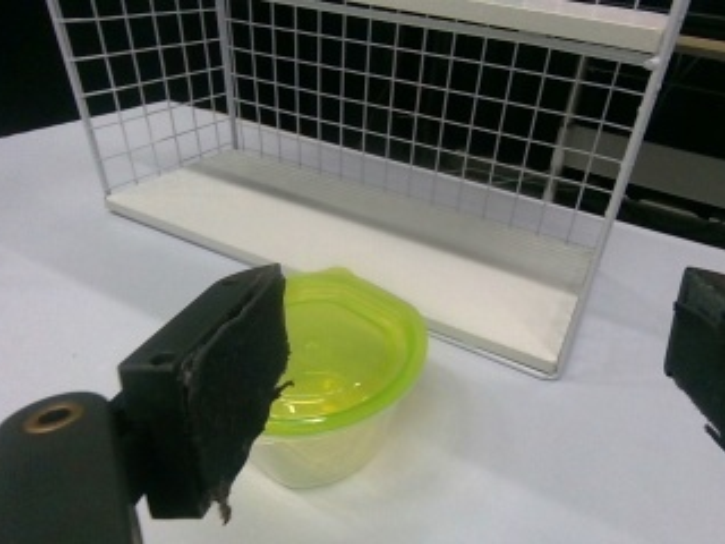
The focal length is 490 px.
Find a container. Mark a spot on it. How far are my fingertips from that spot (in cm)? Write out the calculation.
Where the fingertips would meet: pixel (466, 300), depth ≈ 11.2 cm
Container: pixel (356, 327), depth ≈ 24.5 cm
Ahead = object depth − fingertip depth = 24.5 − 11.2 = 13.3 cm
Right of the fingertips ≈ -4.4 cm
Down from the fingertips ≈ 2.1 cm
Total distance = √(ahead² + right² + down²) = √(13.3² + (-4.4)² + 2.1²) = 14.2 cm
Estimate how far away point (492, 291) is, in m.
0.36
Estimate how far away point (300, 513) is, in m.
0.22
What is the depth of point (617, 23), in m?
0.21
